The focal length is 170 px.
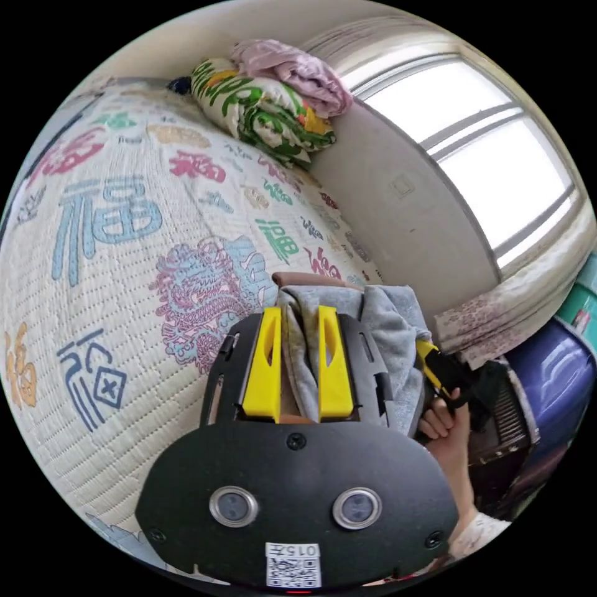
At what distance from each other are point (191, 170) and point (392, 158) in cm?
102.2

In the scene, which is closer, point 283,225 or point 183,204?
point 183,204

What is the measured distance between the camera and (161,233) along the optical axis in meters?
0.173

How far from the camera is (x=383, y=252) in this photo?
901 mm

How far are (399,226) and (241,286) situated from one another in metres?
0.942

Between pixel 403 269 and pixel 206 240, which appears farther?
pixel 403 269

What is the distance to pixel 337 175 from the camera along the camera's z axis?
35.44 inches

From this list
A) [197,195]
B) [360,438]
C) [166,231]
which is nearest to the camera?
[360,438]

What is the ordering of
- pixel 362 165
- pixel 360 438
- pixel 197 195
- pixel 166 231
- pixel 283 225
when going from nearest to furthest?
1. pixel 360 438
2. pixel 166 231
3. pixel 197 195
4. pixel 283 225
5. pixel 362 165

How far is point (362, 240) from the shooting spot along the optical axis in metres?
0.949

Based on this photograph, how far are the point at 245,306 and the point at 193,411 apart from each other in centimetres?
14.1

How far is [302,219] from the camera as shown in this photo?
20.99 inches

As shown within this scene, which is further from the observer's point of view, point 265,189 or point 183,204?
point 265,189

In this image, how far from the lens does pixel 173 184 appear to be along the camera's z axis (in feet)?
0.702

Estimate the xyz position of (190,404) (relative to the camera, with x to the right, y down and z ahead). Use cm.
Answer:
(-10.2, 9.2, 12.7)

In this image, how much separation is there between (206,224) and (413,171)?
3.491 feet

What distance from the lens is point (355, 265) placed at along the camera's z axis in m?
0.706

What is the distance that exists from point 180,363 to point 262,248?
0.783 feet

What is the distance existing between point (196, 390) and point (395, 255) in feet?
3.359

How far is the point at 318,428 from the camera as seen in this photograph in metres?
0.050

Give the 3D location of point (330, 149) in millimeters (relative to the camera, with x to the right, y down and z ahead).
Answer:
(191, -998, 851)

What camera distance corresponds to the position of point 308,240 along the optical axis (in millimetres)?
489

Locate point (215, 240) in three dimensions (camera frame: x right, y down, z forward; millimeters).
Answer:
(-130, -98, 237)
